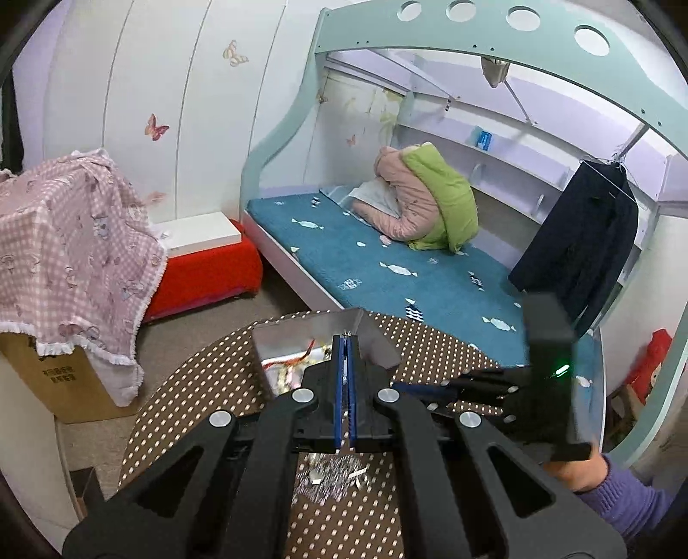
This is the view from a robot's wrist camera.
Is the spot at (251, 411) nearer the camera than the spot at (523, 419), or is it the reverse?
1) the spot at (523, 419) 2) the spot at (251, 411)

1

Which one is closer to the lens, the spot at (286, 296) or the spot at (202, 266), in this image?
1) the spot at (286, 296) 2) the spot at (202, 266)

2

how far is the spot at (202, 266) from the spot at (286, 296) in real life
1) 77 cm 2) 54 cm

2

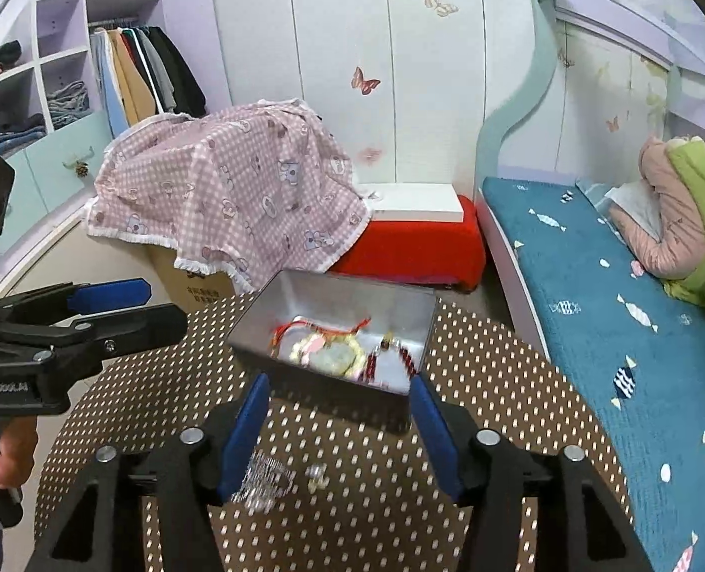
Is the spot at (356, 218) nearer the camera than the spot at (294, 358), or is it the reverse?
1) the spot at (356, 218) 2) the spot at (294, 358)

2

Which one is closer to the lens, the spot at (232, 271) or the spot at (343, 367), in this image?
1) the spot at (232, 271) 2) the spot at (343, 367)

2

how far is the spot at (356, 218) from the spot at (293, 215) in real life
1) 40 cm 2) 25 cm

2

